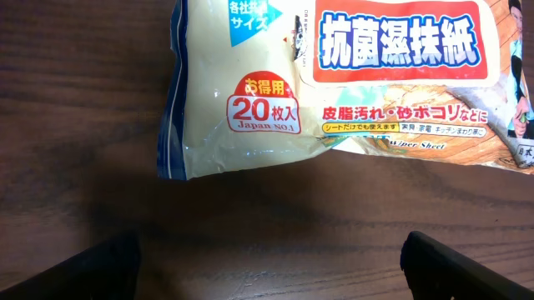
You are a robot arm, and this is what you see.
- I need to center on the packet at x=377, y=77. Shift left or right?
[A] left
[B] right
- [B] right
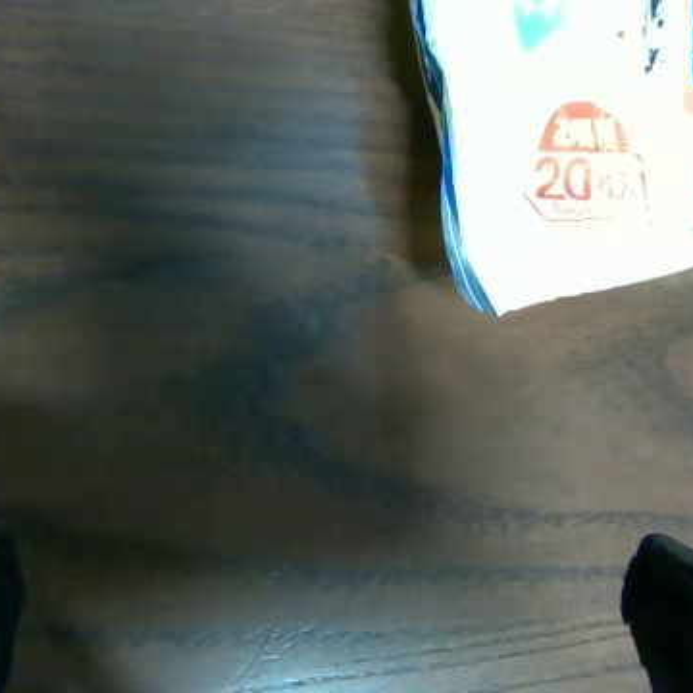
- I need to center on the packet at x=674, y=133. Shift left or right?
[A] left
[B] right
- [B] right
